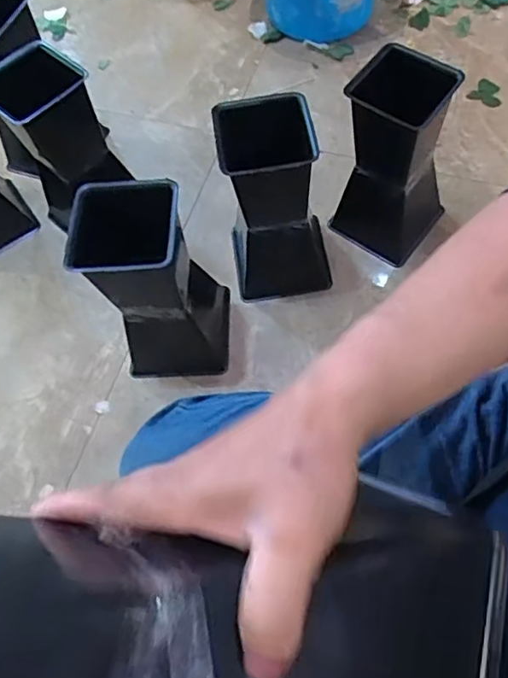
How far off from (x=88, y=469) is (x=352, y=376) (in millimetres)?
668

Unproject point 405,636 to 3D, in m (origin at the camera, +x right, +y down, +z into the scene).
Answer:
(0.066, 0.127, 0.261)

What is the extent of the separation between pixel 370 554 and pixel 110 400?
671 millimetres

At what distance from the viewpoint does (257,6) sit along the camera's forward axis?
1.205 m

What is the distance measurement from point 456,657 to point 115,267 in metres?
0.484

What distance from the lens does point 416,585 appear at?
0.867 ft

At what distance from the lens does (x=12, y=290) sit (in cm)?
98.5

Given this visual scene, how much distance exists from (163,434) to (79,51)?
1054 millimetres

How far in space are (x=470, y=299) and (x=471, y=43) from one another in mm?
1038

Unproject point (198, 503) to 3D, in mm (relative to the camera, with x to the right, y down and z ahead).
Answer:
(-22, 68, 255)

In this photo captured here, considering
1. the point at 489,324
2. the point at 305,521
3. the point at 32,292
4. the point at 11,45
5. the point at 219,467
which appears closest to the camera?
the point at 305,521

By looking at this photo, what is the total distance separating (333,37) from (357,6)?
0.253 feet

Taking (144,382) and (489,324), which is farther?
(144,382)

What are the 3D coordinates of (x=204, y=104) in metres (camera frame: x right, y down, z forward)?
(-0.096, -0.454, 1.089)

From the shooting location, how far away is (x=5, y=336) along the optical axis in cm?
95.2

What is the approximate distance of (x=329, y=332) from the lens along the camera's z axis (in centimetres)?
88.5

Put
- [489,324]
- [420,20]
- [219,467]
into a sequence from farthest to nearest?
1. [420,20]
2. [489,324]
3. [219,467]

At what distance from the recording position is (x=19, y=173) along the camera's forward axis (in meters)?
1.070

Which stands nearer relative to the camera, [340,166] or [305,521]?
[305,521]

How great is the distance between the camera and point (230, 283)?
961 millimetres

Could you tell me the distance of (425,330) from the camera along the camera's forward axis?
0.277 metres

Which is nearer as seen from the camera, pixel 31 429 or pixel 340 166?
pixel 31 429

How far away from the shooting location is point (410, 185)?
807 millimetres
